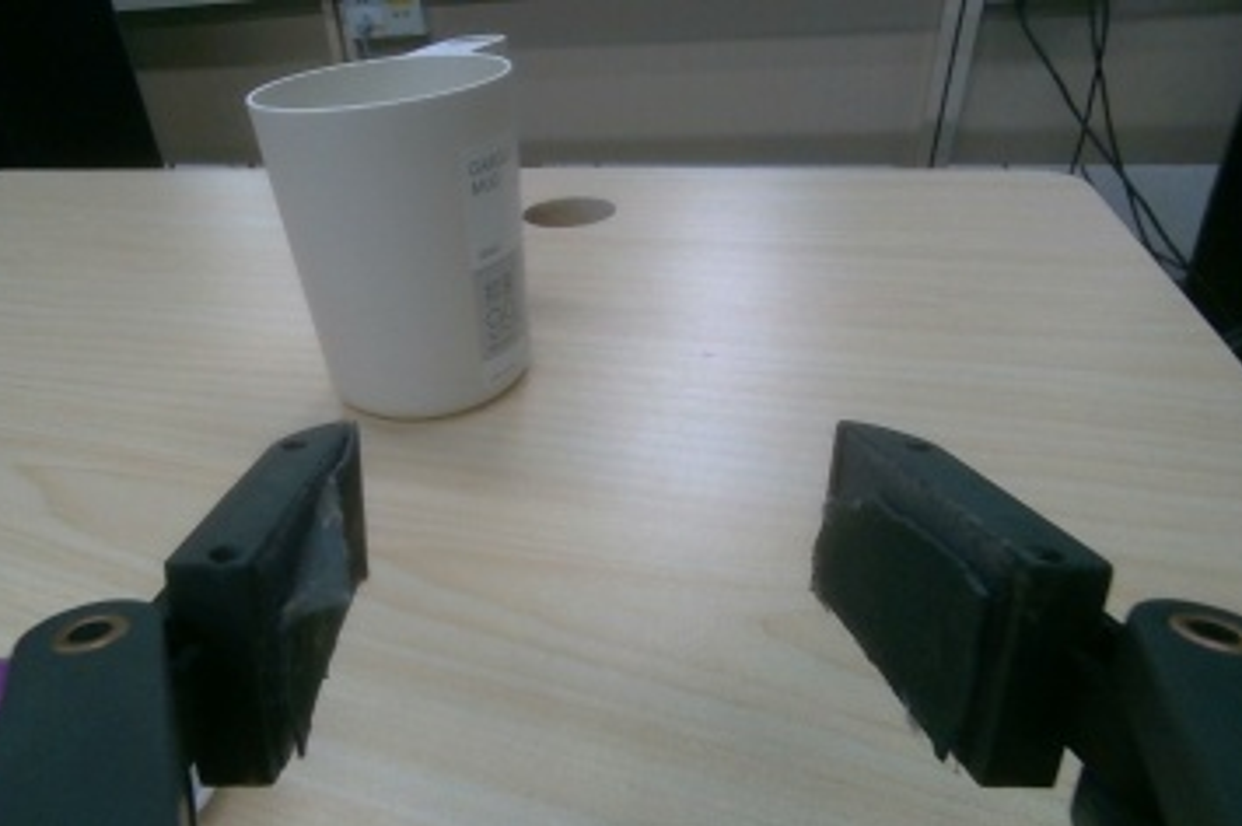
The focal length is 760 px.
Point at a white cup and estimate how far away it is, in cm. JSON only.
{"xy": [386, 145], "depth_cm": 19.2}
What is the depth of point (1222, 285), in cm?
104.0
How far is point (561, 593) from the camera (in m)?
0.179
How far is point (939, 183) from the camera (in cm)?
39.3
